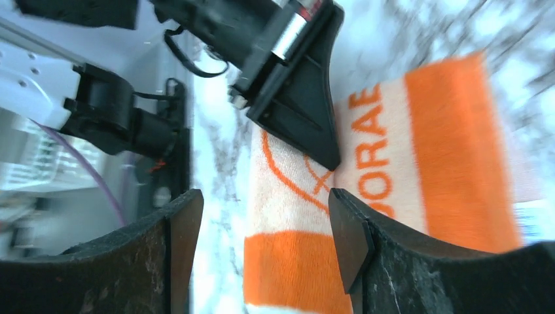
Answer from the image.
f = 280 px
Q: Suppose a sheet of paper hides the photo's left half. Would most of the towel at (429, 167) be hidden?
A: no
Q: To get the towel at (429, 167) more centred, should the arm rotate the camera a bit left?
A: no
